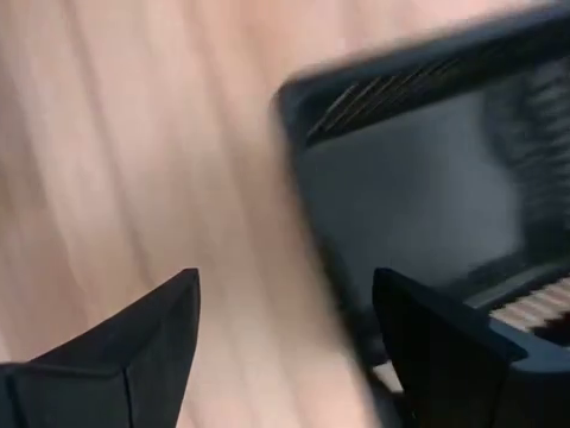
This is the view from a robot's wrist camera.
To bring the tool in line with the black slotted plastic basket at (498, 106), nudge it right.
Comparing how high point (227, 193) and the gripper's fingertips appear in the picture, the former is higher.
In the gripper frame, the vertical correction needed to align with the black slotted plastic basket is 43 mm up.
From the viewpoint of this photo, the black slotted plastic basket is 155 mm away.
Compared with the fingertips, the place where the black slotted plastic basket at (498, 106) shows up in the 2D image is higher.
